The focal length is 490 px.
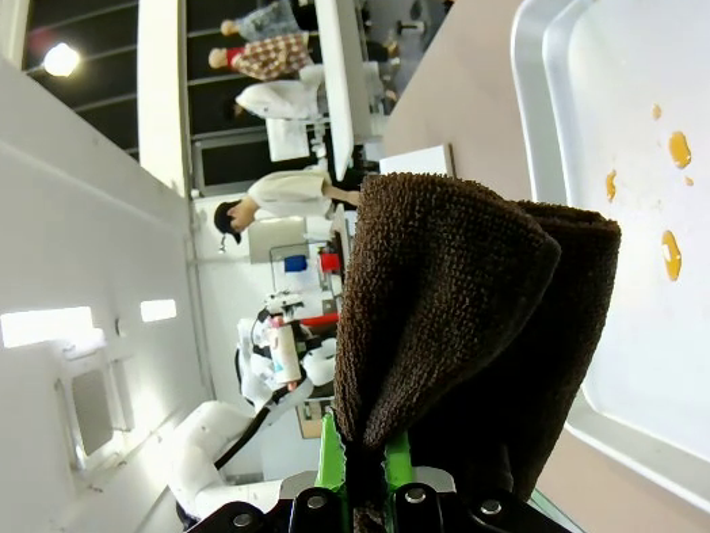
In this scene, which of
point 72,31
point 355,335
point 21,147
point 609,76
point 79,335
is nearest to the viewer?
point 355,335

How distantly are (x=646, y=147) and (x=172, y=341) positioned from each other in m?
4.766

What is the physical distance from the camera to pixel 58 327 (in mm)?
2502

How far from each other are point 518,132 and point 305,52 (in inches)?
158.76

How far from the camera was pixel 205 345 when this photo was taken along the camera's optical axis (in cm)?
530.4

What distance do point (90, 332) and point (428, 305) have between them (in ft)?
10.834

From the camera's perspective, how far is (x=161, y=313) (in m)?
4.361

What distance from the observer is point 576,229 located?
12.2 cm

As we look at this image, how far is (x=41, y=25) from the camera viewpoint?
4.502 metres

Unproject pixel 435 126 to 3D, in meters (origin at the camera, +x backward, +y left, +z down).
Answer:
(-0.747, -0.126, -0.219)

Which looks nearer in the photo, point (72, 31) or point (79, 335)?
point (79, 335)

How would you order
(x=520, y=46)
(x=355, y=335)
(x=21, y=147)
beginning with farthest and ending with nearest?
1. (x=21, y=147)
2. (x=520, y=46)
3. (x=355, y=335)

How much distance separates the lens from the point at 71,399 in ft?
8.039

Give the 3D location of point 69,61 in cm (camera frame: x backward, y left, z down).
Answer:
(-401.1, 277.9, -205.6)

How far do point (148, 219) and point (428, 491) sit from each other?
186.05 inches

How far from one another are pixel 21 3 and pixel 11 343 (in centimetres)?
420.9

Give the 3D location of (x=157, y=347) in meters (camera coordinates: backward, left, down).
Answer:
(-4.129, 1.760, 0.711)

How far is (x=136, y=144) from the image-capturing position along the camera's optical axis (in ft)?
16.253

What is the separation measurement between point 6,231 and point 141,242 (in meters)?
2.093

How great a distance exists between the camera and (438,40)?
0.665 meters

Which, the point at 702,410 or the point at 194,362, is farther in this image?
the point at 194,362

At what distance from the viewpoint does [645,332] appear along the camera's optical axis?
30.2 centimetres

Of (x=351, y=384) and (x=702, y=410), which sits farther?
(x=702, y=410)
